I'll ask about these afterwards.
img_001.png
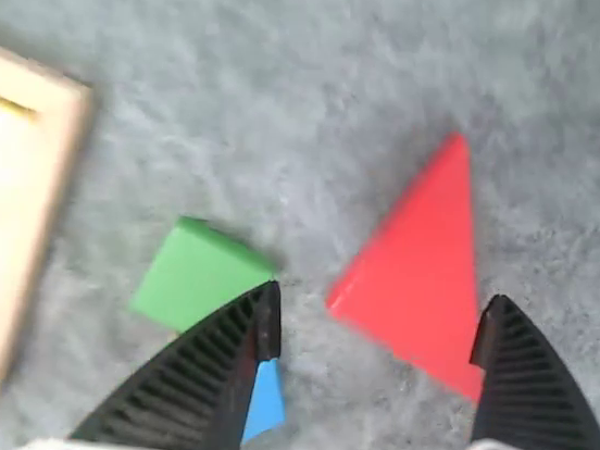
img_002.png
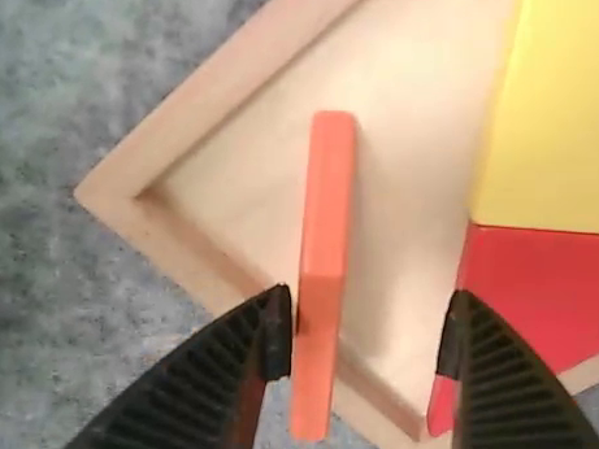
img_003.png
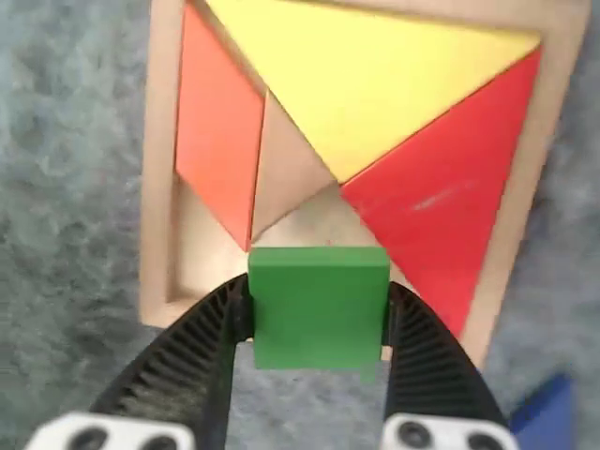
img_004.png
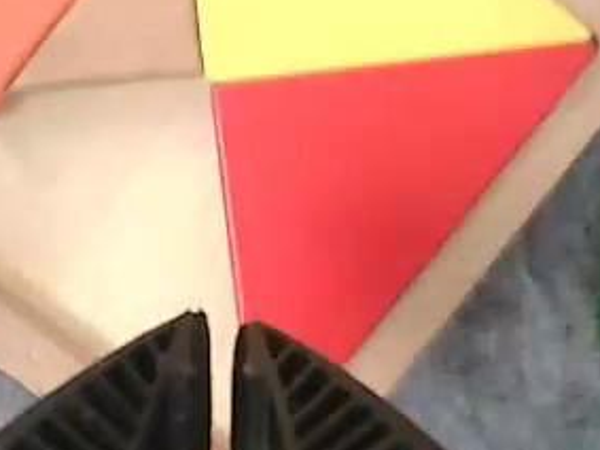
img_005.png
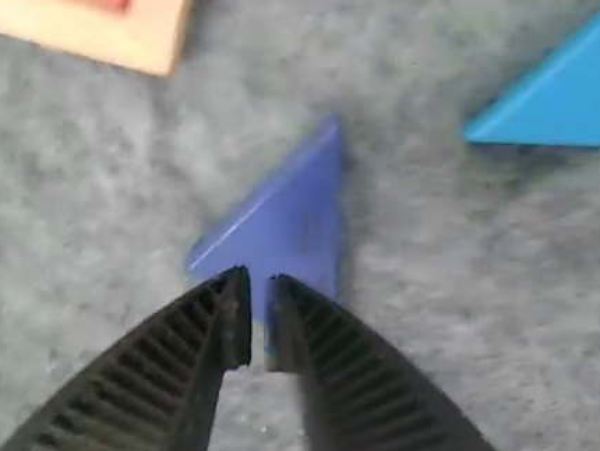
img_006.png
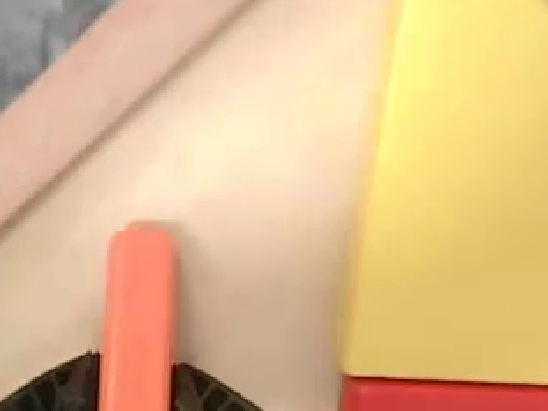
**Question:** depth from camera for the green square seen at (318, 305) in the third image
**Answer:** About 11.7 centimeters.

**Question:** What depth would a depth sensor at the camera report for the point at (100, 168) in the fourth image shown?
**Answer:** About 17.1 centimeters.

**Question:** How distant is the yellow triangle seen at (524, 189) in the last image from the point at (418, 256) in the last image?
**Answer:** About 1.6 centimeters.

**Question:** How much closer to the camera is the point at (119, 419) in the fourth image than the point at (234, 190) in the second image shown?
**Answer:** 3.1 centimeters.

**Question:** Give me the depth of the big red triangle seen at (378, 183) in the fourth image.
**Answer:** About 16.9 centimeters.

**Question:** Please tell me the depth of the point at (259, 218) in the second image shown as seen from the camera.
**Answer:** About 13.9 centimeters.

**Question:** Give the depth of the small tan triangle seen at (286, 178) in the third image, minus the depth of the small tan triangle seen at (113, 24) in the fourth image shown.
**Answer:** -2.9 centimeters.

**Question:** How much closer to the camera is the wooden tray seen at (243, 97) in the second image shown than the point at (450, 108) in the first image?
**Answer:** 2.1 centimeters.

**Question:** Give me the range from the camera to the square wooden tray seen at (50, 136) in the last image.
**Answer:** About 10.3 centimeters.

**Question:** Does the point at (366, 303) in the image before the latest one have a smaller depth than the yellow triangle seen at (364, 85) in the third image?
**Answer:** No.

